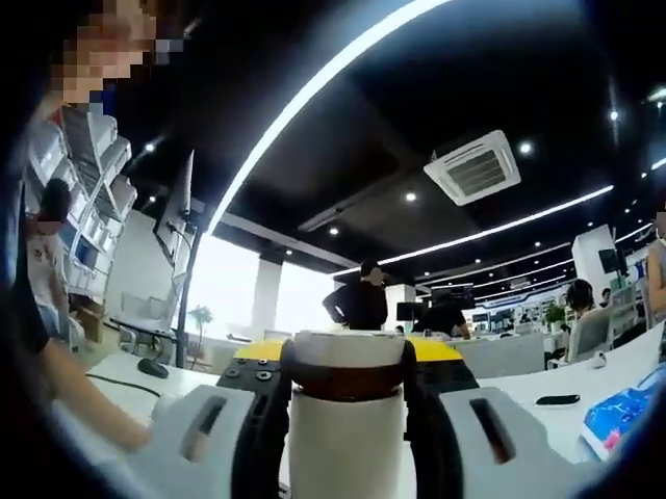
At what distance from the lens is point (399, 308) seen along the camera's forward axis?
153.38 inches

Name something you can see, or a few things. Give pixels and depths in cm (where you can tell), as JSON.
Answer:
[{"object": "phone", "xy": [559, 398]}, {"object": "cup lid", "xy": [347, 355], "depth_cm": 8.6}]

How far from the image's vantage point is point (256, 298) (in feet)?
14.860

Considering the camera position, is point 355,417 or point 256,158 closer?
point 355,417

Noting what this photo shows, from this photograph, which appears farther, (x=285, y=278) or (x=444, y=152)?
(x=285, y=278)

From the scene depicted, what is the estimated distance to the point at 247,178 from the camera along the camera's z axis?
2987 millimetres

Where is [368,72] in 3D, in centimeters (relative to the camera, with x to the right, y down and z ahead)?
(22.6, -157.0, 156.2)

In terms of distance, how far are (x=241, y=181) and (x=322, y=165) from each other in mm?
1048

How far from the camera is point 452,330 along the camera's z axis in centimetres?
195.9

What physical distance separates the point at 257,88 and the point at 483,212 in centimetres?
373.0

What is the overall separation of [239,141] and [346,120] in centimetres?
132.8

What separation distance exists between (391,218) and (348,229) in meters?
0.873

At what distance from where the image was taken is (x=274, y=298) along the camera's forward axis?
4.823 m

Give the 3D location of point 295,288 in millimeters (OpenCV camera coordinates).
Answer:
(-1224, 1134, 5295)

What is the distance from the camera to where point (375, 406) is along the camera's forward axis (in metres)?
0.080

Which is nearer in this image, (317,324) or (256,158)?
(256,158)

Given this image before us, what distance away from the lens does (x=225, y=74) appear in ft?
4.807

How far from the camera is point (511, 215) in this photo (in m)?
3.117
